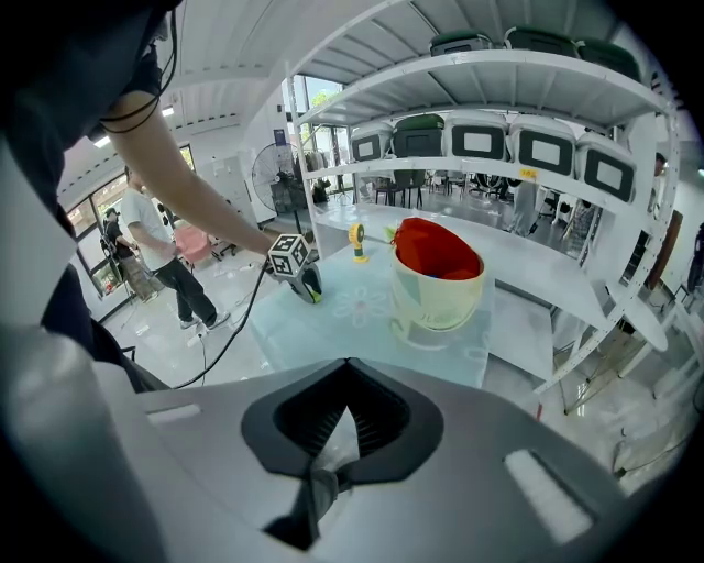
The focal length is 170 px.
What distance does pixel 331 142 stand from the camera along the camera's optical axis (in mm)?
4375

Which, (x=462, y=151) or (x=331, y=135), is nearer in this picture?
(x=462, y=151)

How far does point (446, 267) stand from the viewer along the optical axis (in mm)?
365

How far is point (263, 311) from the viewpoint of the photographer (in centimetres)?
47.5

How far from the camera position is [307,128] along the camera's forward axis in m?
3.536

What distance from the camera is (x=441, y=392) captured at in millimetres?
62

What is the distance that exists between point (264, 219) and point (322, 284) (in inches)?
150.21

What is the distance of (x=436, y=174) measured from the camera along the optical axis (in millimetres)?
3750

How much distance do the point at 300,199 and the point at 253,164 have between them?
4.591 feet

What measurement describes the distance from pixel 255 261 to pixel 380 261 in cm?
239.8

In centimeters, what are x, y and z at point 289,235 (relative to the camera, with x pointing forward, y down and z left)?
(38.4, -10.3, 14.8)

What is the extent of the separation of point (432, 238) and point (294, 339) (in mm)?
405

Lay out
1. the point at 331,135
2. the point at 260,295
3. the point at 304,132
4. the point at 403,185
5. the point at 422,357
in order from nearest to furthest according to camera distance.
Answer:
the point at 422,357 → the point at 260,295 → the point at 403,185 → the point at 304,132 → the point at 331,135

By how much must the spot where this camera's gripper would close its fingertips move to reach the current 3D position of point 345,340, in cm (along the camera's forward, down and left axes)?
(26.6, 9.2, 0.4)

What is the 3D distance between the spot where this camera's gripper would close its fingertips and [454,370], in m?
0.300

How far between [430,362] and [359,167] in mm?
940

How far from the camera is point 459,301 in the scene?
240 mm

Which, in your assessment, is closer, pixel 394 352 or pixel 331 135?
pixel 394 352

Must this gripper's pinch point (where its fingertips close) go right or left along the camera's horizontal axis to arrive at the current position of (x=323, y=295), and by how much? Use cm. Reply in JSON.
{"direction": "left", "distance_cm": 7.8}

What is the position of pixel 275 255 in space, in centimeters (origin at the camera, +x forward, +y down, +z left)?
(36.1, -5.2, 17.3)

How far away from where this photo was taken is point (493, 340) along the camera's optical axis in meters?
0.444

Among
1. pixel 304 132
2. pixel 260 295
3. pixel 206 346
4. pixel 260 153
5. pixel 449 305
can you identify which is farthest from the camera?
pixel 304 132

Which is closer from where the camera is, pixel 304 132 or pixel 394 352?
pixel 394 352

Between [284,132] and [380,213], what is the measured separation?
4.211 metres

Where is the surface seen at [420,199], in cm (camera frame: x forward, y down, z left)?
(278.6, -145.9, -129.9)

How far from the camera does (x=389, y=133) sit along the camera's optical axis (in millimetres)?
754

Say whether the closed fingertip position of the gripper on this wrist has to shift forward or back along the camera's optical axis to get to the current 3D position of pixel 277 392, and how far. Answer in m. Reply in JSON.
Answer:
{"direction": "back", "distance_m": 0.043}
